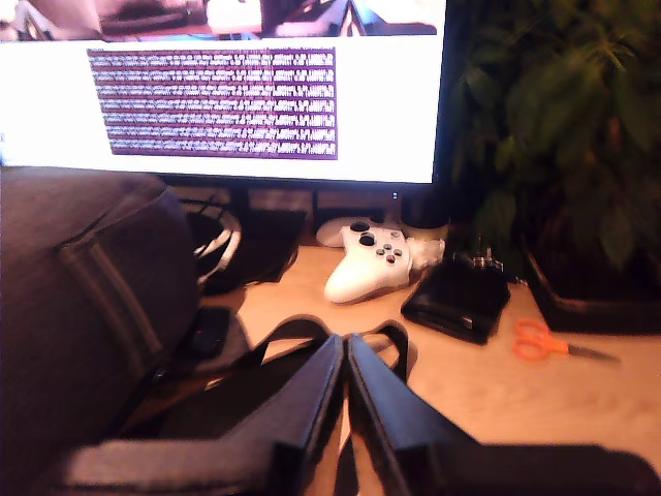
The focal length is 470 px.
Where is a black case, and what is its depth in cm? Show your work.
Position in the image: (458, 300)
Endpoints: (420, 281), (501, 312)
Apparent size = √((501 − 420)² + (312 − 281)²) = 87 px
Physical size ≈ 9.5 cm
Depth = focal length × physical size / apparent size = 470 × 9.5 / 87 = 51.3 cm
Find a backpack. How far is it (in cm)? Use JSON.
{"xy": [82, 311], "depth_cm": 34.1}
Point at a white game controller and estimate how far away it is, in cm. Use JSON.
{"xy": [366, 264], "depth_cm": 54.1}
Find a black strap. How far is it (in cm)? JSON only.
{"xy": [300, 347], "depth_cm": 46.1}
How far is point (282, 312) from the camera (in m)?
0.526
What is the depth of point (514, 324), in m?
0.513
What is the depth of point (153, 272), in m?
0.413
